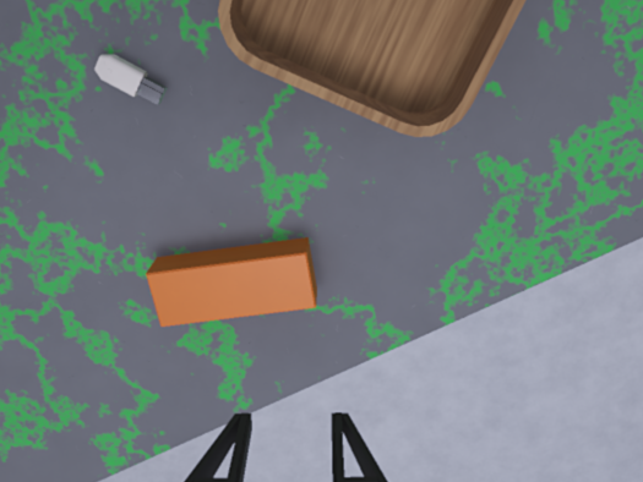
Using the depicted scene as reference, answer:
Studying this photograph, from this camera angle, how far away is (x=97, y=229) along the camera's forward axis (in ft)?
1.456

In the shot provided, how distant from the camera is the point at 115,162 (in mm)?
424

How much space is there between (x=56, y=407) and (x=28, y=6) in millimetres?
304

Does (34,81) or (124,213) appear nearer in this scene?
(34,81)

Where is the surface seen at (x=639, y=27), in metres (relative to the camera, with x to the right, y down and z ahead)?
(0.198, -0.133, 0.382)

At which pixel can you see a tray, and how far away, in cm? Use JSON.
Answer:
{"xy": [380, 21], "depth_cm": 38.2}

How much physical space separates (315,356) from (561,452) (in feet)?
4.066

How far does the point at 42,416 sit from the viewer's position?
0.508 m

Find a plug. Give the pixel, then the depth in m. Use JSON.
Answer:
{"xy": [129, 78], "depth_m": 0.391}

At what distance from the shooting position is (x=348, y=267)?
0.450 metres

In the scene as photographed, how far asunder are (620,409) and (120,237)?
1358 mm

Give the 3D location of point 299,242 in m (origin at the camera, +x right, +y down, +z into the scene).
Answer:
(-0.015, 0.001, 0.433)

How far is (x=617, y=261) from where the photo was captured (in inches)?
51.06

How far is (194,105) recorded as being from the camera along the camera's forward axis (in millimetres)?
408

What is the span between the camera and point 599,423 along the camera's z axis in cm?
145.6

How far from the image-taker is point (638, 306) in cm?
133.6

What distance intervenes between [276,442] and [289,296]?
45.88 inches

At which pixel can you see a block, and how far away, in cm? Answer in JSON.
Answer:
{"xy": [233, 281], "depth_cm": 42.4}
